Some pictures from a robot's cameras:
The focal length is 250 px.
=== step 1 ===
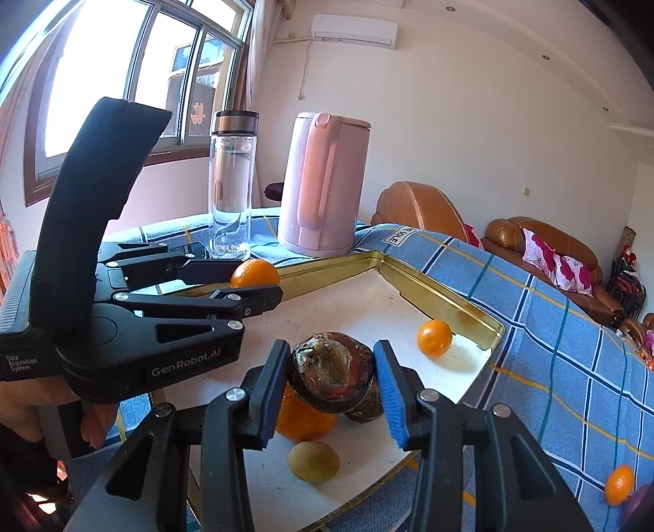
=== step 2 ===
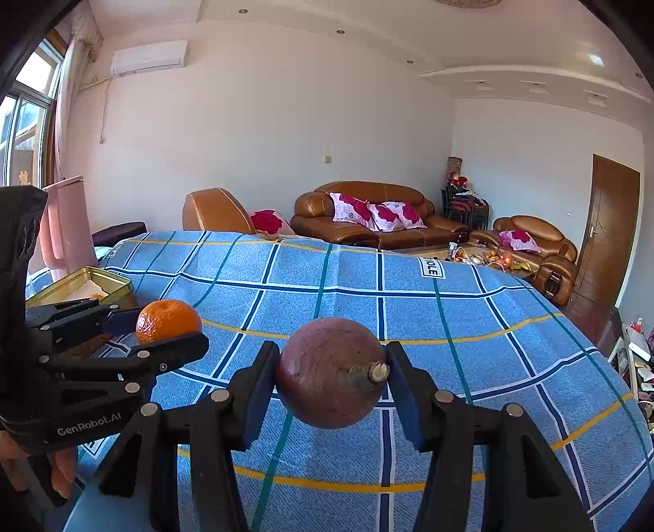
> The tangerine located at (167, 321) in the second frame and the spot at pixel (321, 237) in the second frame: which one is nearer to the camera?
The tangerine located at (167, 321) in the second frame, I think.
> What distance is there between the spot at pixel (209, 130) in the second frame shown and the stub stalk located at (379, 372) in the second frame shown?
~2.64 m
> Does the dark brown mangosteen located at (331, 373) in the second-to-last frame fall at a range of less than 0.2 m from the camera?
Yes.
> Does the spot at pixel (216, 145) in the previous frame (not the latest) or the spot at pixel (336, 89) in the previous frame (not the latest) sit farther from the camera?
The spot at pixel (336, 89) in the previous frame (not the latest), I'd say.
